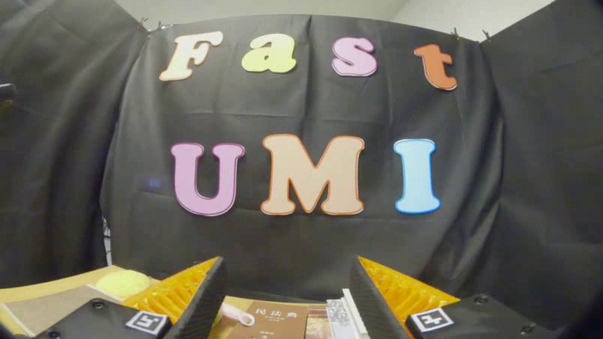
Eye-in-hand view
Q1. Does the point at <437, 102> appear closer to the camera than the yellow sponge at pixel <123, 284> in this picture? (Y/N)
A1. N

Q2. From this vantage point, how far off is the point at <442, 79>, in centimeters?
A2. 91.4 cm

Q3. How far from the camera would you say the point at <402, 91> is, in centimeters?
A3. 92.2 cm

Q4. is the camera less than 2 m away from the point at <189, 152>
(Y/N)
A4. Y

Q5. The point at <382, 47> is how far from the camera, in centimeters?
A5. 97.4 cm

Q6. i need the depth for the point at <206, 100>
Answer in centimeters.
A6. 96.8 cm

